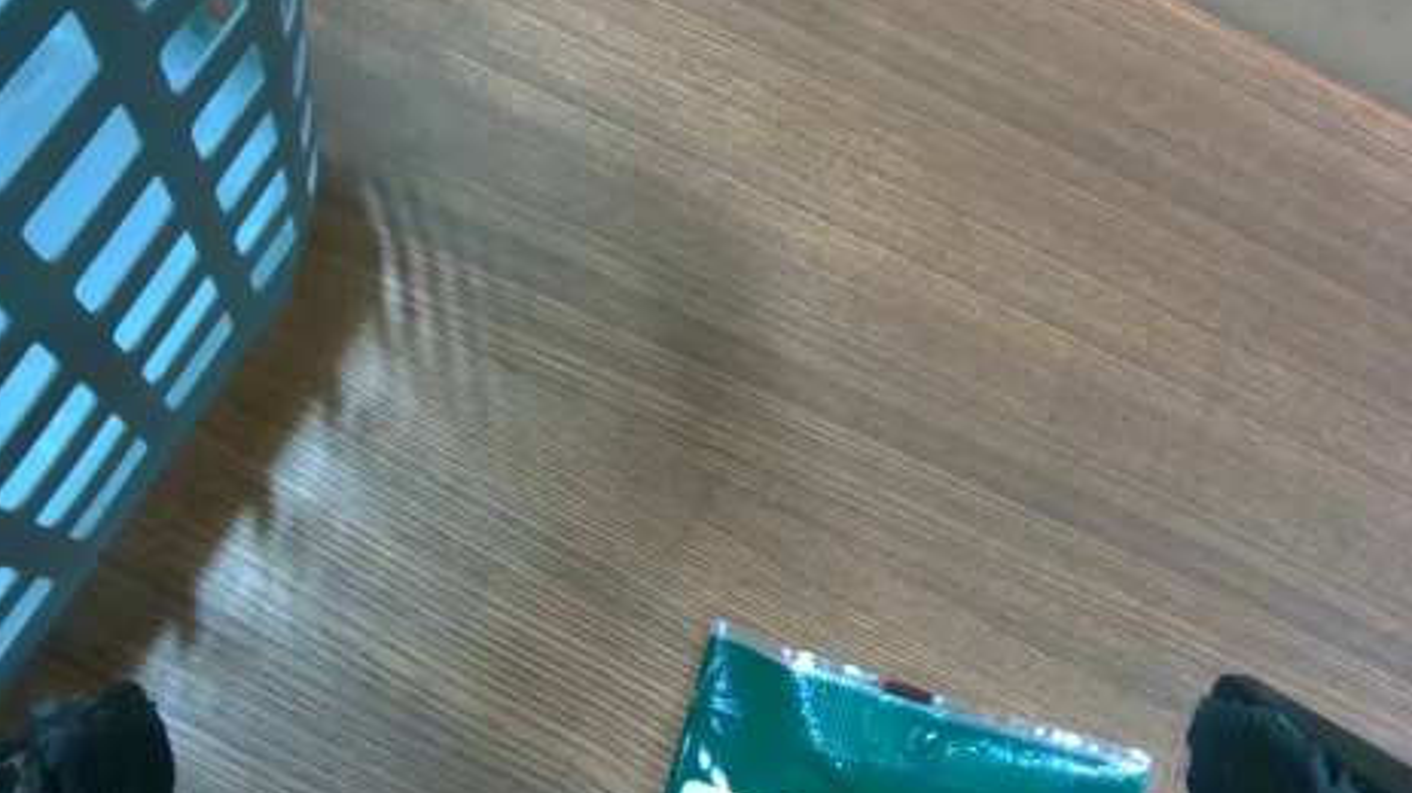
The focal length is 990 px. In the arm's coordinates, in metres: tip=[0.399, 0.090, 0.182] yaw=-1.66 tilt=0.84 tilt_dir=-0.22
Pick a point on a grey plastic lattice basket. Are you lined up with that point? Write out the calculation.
Grey plastic lattice basket: at (16, 157)
Where the gripper would land if lowered straight down: (576, 757)
Error right in the image ≈ -0.094 m
Error up in the image ≈ 0.079 m
Image right, in the arm's axes = (cos(yaw), sin(yaw)) = (cos(-1.66), sin(-1.66)) = (-0.089, -0.996)
Image up, in the arm's axes = (-sin(yaw), cos(yaw)) = (0.996, -0.089)
Move = error right × image right + error up × image up = -0.094 × (-0.089, -0.996) + 0.079 × (0.996, -0.089) = (0.087, 0.087) m
Target = tip + move = (0.399, 0.090) + (0.087, 0.087) = (0.486, 0.177) m
Length of the move = √(0.087² + 0.087²) = 0.123 m
Lined up (within 0.02 m)? 0.123 ≥ 0.02, so no
